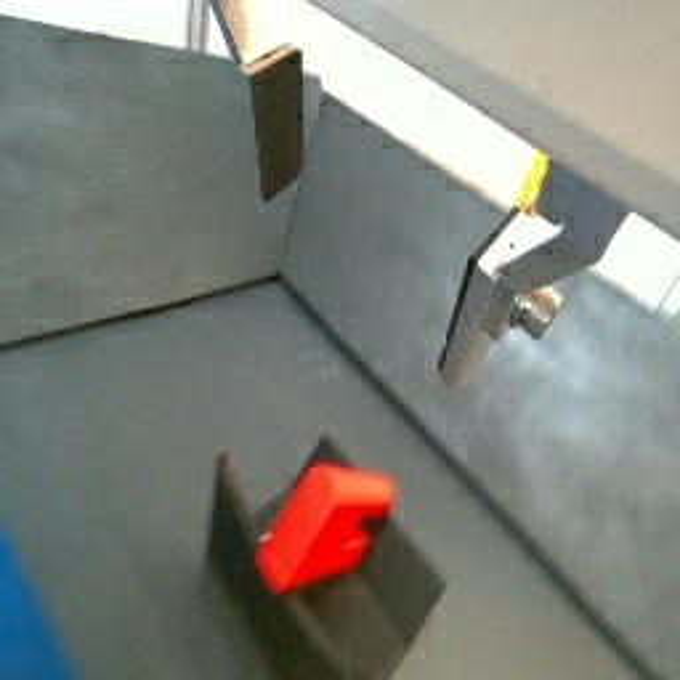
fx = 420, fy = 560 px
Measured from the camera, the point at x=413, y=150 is 0.521 m away.
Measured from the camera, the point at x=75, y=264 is 0.372 m away.
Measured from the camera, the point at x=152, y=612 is 0.247 m away.
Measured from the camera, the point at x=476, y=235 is 0.458 m away.
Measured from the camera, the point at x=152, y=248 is 0.419 m away.
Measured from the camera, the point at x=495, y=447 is 0.387 m away.
